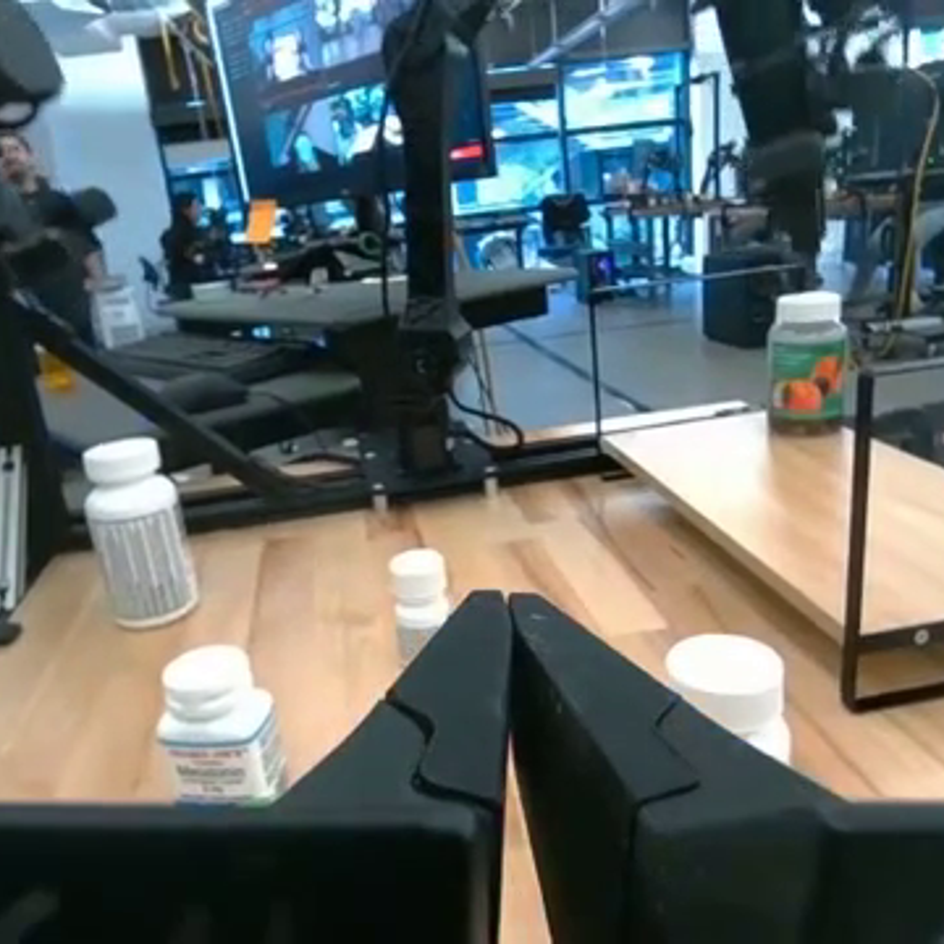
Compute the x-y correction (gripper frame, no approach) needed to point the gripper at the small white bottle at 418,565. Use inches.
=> Left 0.8 inches; down 6.8 inches
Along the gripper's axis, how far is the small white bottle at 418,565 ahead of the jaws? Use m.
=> 0.363 metres
